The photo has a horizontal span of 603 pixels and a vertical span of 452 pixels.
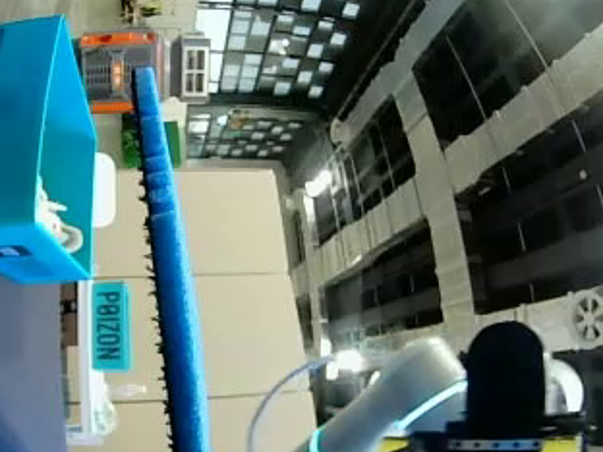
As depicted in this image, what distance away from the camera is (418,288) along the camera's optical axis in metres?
6.428

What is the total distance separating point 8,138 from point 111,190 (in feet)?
6.558

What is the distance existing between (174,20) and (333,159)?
422.1 cm

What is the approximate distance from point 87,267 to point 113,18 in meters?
6.756

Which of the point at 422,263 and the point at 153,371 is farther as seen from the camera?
the point at 422,263

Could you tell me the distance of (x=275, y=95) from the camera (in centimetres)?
885.7

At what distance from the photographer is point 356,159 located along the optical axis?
26.518 feet

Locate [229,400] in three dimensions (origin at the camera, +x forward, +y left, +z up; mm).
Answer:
(2129, 387, -984)

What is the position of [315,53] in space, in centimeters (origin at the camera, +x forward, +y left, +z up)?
(804.0, -46.4, 360.9)

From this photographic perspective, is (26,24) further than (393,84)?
No

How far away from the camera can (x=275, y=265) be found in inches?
106.58

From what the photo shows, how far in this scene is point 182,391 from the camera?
0.252 ft

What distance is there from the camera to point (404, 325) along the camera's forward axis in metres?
6.488

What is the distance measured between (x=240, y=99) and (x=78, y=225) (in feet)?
27.623

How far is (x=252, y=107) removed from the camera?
8612mm

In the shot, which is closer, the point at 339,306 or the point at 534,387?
the point at 534,387

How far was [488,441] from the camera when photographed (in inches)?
9.32
